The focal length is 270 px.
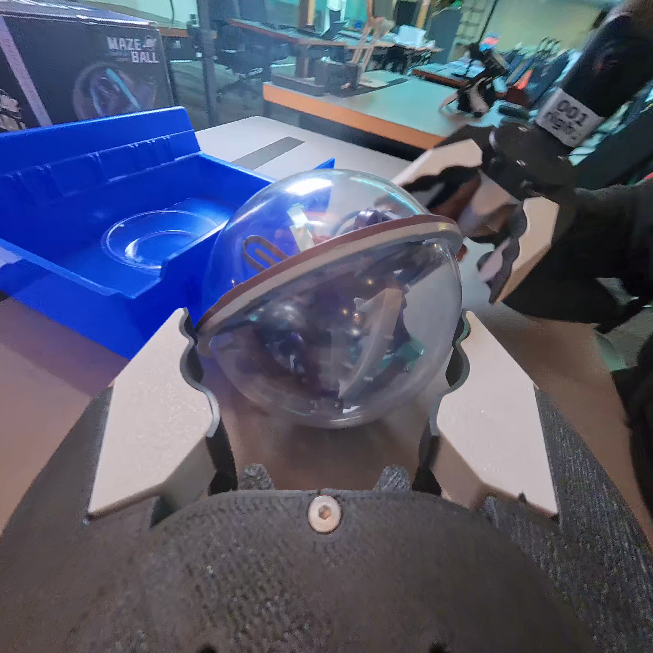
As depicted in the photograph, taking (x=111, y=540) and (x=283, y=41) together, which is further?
(x=283, y=41)

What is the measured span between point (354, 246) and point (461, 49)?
7.156 metres

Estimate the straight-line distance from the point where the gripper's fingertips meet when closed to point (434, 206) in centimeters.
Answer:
17.2

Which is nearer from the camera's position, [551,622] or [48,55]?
[551,622]

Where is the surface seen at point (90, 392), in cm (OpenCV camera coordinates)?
(-17.0, 4.8, 19.8)

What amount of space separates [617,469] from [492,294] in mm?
192

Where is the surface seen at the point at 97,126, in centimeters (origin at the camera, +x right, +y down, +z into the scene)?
(-22.6, -19.8, 27.1)

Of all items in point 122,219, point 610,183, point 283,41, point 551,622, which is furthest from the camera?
point 283,41

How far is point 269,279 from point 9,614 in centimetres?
9.0

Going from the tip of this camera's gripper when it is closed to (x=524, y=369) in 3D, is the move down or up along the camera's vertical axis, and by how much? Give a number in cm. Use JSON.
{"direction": "down", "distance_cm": 5.9}

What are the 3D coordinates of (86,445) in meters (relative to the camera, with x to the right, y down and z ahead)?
(-0.057, 0.028, 0.065)

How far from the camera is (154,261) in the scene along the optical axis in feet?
0.965

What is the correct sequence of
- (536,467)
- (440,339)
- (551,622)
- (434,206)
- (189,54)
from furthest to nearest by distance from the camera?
(189,54)
(434,206)
(440,339)
(536,467)
(551,622)

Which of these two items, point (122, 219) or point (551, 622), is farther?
point (122, 219)

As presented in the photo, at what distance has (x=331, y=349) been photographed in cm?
11.9

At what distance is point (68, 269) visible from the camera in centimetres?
26.8

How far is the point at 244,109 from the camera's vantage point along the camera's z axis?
3.340 m

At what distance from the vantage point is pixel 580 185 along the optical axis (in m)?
0.966

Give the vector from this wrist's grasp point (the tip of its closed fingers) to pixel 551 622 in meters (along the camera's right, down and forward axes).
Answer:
(0.032, 0.057, -0.114)

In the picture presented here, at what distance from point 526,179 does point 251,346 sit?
246 mm

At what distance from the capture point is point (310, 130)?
77.5cm

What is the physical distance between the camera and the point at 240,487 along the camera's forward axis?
17.6 centimetres

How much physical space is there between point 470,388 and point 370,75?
1610 millimetres

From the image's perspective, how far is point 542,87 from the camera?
226.6 centimetres

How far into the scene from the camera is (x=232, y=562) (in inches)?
1.74

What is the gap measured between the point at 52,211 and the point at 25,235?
0.032 metres

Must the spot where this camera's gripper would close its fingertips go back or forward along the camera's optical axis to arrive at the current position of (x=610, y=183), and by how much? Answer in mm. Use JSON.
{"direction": "forward", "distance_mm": 671}
